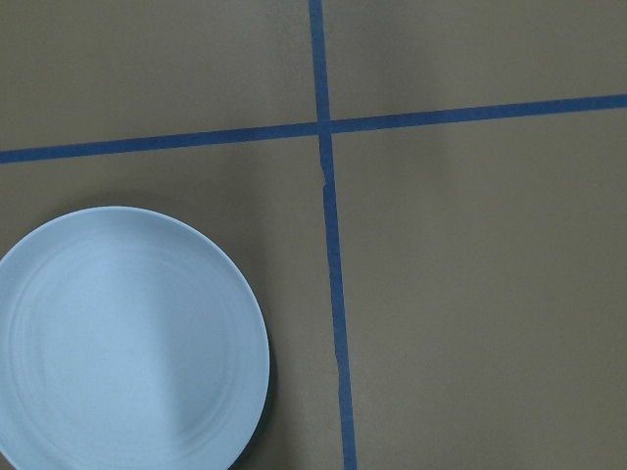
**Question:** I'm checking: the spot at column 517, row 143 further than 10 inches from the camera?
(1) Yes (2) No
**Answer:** 1

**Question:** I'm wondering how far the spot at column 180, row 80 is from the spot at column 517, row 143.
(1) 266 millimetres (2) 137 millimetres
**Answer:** 1

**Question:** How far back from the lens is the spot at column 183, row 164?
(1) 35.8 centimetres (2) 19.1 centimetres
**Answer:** 1

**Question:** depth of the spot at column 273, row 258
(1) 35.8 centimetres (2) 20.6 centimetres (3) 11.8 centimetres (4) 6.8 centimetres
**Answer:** 1

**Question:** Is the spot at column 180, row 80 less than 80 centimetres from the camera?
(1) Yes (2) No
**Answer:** 1

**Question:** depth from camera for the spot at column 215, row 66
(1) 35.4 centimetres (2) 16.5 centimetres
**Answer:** 1

